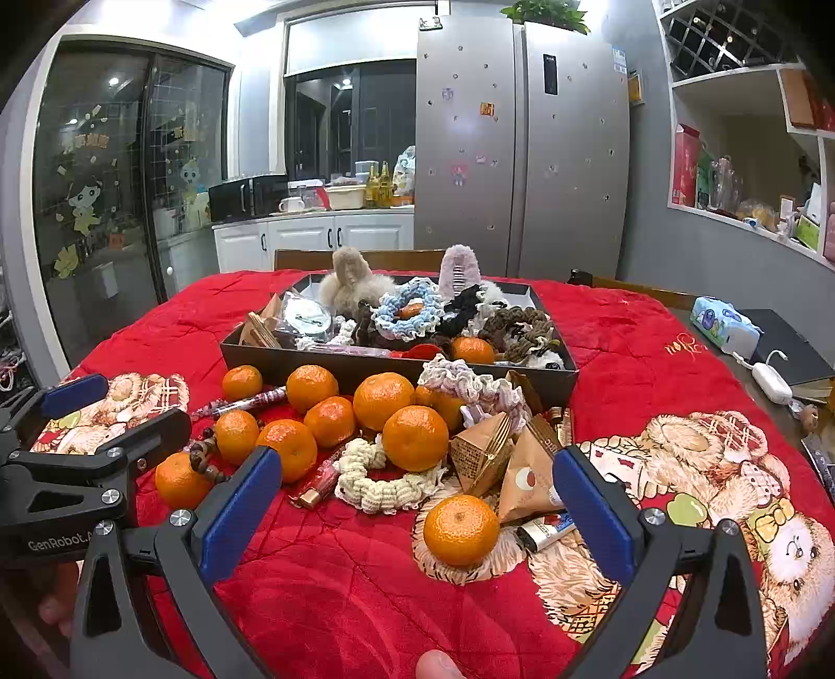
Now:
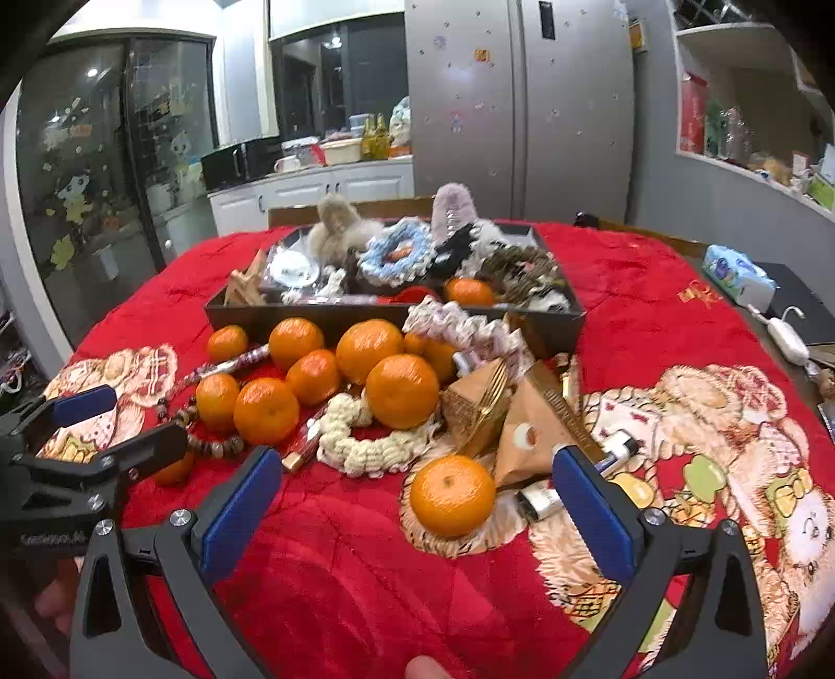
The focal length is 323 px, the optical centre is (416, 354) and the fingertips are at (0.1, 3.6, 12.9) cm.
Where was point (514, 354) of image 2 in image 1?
[515, 408]
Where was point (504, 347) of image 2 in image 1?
[508, 402]
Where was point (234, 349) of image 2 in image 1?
[250, 388]
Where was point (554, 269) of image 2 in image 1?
[551, 330]
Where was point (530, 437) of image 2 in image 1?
[530, 479]
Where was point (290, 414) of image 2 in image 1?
[310, 455]
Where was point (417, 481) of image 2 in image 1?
[431, 517]
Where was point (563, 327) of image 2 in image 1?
[558, 383]
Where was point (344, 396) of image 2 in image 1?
[361, 441]
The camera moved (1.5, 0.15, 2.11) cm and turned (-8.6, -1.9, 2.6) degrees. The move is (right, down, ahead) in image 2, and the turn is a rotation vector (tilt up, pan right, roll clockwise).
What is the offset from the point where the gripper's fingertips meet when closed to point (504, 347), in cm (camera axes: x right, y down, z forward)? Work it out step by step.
Same point in image 1: (508, 402)
Lens distortion: small
Without the rotation = (508, 402) rotated by (8.6, 1.9, -2.6) degrees = (520, 349)
Shift in x = 520 - 504 = 16 px
Pixels from centre = 520 - 416 = 104 px
Depth = (focal length * move right - pixels from centre * move ahead) / shift = (323 * 1.5 - 104 * 2.11) / 16 = (484.5 - 219.44) / 16 = 265.06 / 16 = 16.6 cm
Right of the camera: about 4.7 cm
Down from the camera: about -0.4 cm
Offset = (right, down, depth) - fingertips = (4.7, -0.4, 16.6) - (0.1, 3.6, 12.9) = (4.6, -4.0, 3.7) cm
Would closing now pinch that exact spot? no
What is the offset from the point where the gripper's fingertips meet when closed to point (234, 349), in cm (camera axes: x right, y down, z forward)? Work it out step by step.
Same point in image 1: (250, 388)
Lens distortion: too large to triangulate
Depth by eye: about 22.8 cm
Right of the camera: about -14.6 cm
Down from the camera: about -0.5 cm
Offset = (right, down, depth) - fingertips = (-14.6, -0.5, 22.8) - (0.1, 3.6, 12.9) = (-14.7, -4.1, 9.9) cm
Would closing now pinch that exact spot? no
